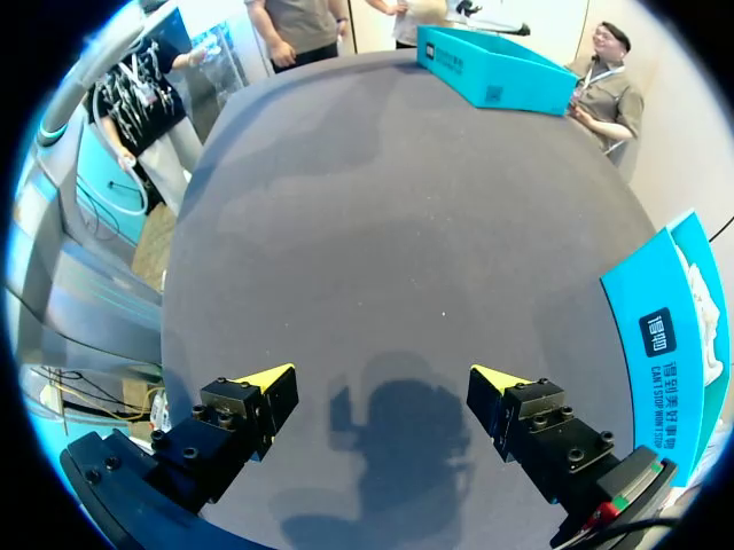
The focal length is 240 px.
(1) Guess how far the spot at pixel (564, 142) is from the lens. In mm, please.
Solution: Roughly 348 millimeters from the viewpoint.
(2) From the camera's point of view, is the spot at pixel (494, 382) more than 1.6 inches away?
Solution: yes
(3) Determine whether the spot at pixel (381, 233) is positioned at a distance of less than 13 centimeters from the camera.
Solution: no
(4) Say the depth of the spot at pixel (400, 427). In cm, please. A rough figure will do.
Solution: I'd say 20 centimeters.
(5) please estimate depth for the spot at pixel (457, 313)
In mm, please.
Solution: Maybe 240 millimeters.
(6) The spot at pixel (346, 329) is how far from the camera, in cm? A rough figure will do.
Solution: Looks like 24 centimeters.
